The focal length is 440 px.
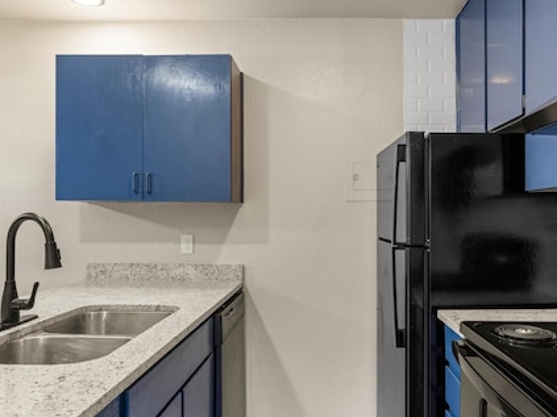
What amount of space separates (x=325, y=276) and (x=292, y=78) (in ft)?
4.04

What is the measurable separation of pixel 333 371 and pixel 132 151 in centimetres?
172

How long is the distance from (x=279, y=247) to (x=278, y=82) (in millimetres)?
1013

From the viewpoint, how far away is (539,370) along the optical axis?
1.02m

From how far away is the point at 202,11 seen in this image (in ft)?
8.75

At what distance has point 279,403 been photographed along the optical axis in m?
2.70

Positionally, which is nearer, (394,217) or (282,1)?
(394,217)

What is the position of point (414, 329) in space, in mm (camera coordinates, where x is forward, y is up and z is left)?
(1824, -512, -575)

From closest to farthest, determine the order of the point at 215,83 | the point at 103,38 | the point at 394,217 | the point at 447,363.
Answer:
the point at 447,363, the point at 394,217, the point at 215,83, the point at 103,38

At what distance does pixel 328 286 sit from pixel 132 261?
1.22 metres

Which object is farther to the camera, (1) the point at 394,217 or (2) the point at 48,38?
(2) the point at 48,38

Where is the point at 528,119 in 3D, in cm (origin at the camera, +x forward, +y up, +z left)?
(131, 28, -77)

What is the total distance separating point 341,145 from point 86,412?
2087 millimetres

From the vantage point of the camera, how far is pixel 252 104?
9.06 feet

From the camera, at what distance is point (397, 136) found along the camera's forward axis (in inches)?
105

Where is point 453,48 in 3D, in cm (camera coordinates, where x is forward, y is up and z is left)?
(264, 98, -107)

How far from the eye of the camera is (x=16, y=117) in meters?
2.91

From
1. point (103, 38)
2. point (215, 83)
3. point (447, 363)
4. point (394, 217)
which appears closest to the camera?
point (447, 363)

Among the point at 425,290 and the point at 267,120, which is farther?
the point at 267,120

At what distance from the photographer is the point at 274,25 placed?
2.75m

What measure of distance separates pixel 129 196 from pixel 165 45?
3.33 ft

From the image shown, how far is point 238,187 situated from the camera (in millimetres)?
2643

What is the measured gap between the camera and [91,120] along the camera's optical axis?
8.08ft
